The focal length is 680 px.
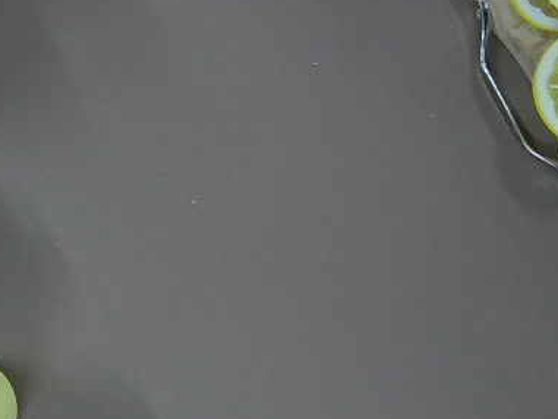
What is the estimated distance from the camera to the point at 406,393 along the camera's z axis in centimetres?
37.0

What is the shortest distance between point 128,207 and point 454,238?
179mm

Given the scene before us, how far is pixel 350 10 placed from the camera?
37.7cm

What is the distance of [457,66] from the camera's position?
376mm

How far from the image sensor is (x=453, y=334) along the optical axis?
0.371 m

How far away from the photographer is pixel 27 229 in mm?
372

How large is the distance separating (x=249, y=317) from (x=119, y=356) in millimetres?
74

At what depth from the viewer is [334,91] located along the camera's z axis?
0.375 meters

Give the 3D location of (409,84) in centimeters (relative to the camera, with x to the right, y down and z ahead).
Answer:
(7.2, -6.9, 37.6)

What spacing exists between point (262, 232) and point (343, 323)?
0.215 ft

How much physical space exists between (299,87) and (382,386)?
168mm

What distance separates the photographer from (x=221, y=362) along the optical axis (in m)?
0.370

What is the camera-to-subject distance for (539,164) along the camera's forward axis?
374 millimetres

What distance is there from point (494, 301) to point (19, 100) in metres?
0.282

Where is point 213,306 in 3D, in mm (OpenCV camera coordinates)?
(-36, 53, 371)

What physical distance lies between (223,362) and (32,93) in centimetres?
18.2

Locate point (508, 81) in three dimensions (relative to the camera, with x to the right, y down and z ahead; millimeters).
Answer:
(127, -71, 376)

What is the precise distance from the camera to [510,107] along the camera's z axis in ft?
1.231
